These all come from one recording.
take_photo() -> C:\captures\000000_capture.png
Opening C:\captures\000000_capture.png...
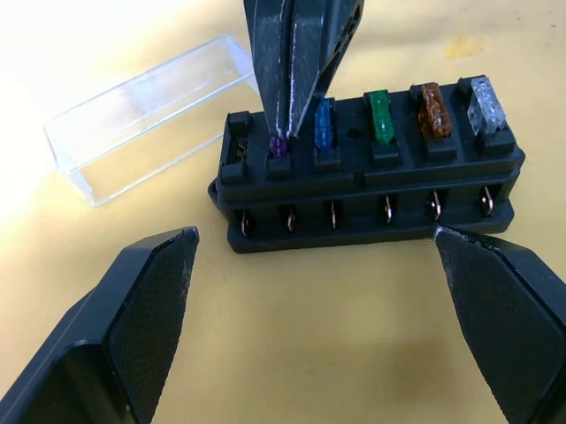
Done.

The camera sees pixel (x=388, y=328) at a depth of 0.102 m.
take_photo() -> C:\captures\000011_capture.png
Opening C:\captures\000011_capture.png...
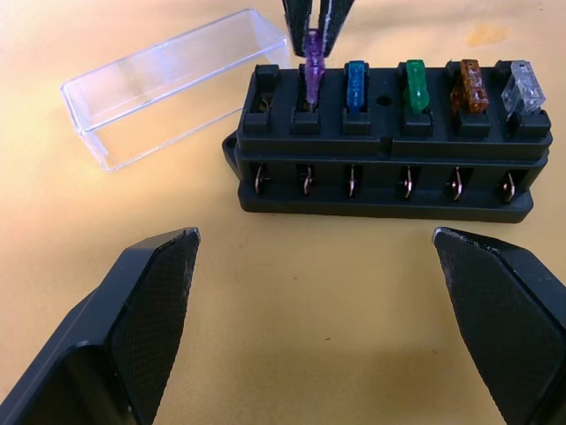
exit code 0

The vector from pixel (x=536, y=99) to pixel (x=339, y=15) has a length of 0.059 m.
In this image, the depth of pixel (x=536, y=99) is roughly 0.093 m.
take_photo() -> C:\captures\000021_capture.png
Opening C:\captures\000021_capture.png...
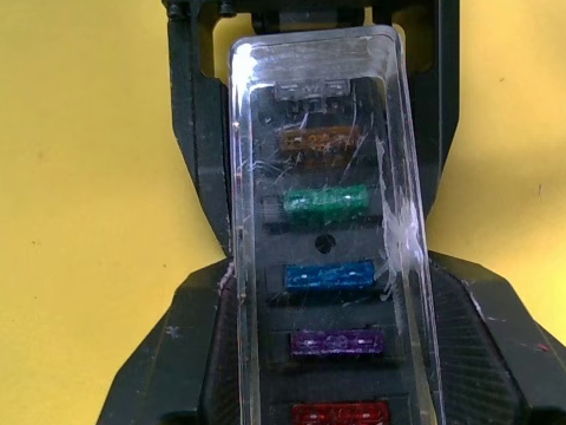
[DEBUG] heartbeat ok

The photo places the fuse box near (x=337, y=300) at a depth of 0.094 m.
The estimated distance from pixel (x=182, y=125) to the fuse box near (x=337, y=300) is 0.064 m.
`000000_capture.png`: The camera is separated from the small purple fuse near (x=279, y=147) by 0.107 m.
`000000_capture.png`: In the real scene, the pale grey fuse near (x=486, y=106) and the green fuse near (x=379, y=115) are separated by 0.031 m, point to point.
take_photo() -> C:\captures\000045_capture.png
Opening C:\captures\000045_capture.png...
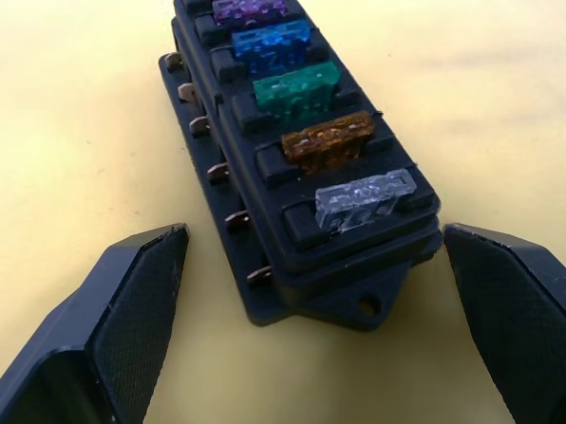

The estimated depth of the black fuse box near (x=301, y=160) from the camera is 0.082 m.
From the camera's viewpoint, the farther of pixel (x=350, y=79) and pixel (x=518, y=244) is pixel (x=350, y=79).
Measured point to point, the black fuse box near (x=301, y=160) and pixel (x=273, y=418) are 0.057 m apart.
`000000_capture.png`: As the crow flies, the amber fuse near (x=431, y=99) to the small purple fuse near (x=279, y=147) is 0.049 m.
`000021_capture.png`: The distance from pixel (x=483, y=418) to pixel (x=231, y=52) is 0.088 m.
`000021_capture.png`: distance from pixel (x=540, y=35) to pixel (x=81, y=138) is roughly 0.157 m
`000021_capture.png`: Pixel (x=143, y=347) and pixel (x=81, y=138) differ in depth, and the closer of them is pixel (x=143, y=347).
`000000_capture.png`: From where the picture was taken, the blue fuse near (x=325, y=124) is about 0.109 m away.
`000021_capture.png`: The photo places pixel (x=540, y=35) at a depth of 0.156 m.
